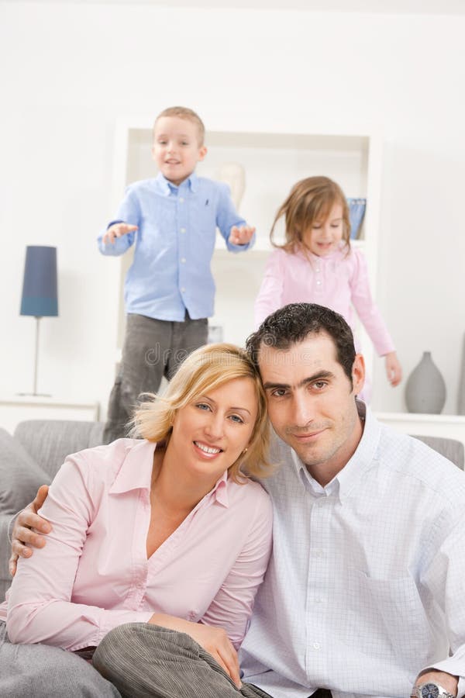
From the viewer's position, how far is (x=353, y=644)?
167cm

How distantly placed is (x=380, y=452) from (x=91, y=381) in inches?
114

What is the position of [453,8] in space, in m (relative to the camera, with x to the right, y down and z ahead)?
(1.11, -1.71, 4.32)

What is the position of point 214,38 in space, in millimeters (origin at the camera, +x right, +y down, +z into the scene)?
(-94, -1606, 4445)

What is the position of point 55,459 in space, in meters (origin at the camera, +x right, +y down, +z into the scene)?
(-0.63, 0.40, 3.07)

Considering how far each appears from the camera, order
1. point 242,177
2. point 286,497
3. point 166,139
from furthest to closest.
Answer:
point 242,177 > point 166,139 > point 286,497

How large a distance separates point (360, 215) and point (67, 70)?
1.72 meters

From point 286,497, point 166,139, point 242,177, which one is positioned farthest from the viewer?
point 242,177

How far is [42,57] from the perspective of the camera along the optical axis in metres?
4.48

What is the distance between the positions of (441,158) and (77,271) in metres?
1.97

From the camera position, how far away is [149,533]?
5.75ft

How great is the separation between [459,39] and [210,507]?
11.4ft

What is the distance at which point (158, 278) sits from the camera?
324 cm

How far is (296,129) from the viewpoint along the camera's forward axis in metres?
4.15

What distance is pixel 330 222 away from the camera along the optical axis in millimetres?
3143

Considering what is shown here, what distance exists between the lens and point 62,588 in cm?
164

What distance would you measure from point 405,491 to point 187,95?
324 cm

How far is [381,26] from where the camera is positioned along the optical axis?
4.41 metres

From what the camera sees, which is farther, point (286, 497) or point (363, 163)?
point (363, 163)

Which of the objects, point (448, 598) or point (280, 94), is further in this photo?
point (280, 94)

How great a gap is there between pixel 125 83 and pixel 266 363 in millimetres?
3132

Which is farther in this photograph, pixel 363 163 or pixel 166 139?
pixel 363 163

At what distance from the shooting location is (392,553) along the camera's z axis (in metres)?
1.66
